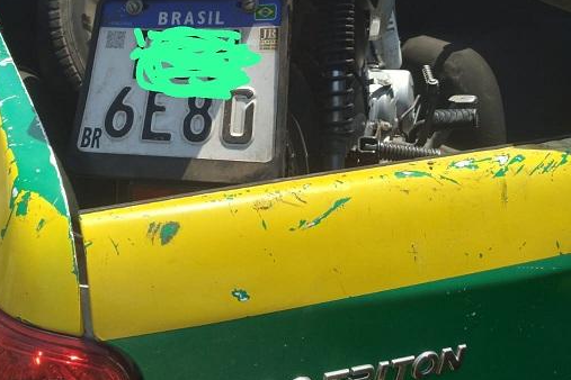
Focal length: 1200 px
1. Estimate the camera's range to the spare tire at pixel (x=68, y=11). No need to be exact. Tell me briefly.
Maybe 181 cm.
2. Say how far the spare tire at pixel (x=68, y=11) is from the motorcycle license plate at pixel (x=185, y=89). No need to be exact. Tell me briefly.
approx 70 cm
